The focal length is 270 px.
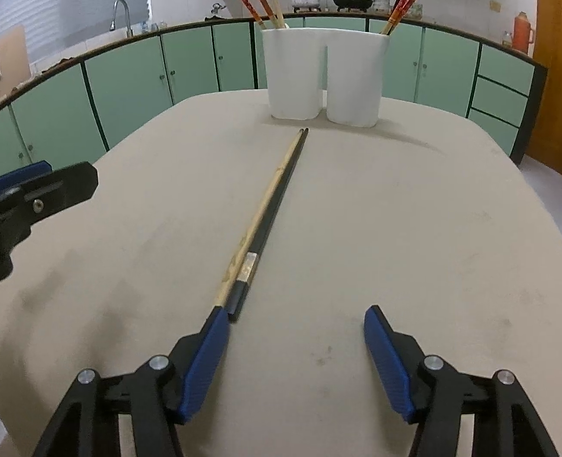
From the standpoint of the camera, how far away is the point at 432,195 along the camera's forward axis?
0.630 feet

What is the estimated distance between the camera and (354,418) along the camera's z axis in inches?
3.40

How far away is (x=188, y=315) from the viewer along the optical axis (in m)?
0.129

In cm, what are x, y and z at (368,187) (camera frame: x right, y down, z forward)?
(7.0, -3.4, 20.3)

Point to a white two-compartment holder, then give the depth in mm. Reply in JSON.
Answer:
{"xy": [354, 78], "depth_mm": 261}

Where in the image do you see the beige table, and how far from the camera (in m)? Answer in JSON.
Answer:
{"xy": [447, 244], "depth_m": 0.153}

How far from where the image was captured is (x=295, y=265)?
0.150 metres

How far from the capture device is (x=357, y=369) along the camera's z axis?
0.337 feet

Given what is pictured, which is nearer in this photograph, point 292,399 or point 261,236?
point 292,399

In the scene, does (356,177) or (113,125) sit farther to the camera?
(113,125)

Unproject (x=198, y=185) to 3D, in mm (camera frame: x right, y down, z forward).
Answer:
(-72, -37, 220)

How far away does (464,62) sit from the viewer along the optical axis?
1.060m

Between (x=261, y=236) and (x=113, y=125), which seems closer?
(x=261, y=236)

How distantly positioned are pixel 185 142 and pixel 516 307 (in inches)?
14.07

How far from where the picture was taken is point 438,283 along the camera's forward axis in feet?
0.432

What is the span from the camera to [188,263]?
0.155m

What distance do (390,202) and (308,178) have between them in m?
0.070

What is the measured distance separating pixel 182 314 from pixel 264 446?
79mm

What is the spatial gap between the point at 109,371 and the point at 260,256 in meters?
0.111
